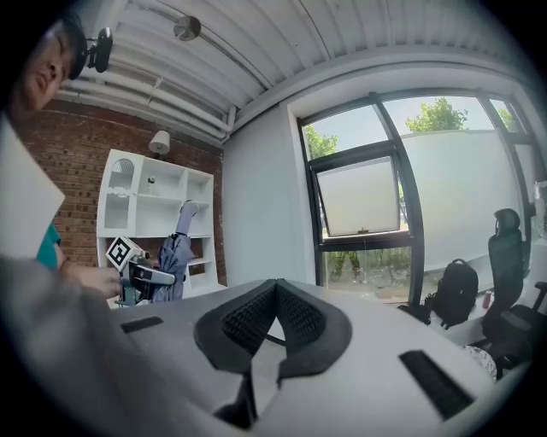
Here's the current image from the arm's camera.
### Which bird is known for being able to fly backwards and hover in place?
The hummingbird is known for flying backwards and hovering in place.

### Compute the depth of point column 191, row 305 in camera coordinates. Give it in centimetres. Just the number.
6

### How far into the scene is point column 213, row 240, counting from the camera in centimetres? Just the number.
124

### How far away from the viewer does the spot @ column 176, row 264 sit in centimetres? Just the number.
24

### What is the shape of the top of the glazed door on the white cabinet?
The top of the glazed door is arched.

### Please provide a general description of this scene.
The photograph shows a bright indoor room with a brick wall, a pale ribbed ceiling and large dark-framed windows. A person stands at the left near a device bearing a square black-and-white marker, with a white shelving unit behind. Dark gripper jaws occupy the lower centre, while a backpack and an office chair are visible at the right.

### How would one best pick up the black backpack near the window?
By its top handle or straps.

